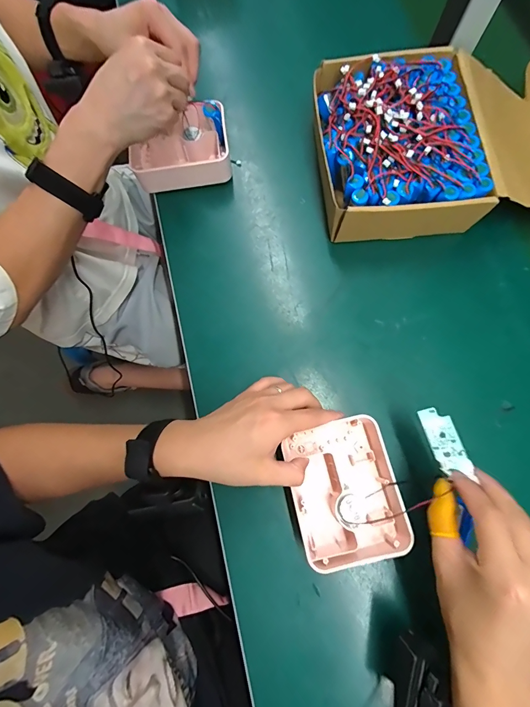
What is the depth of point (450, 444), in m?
0.29
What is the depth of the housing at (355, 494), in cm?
33.3
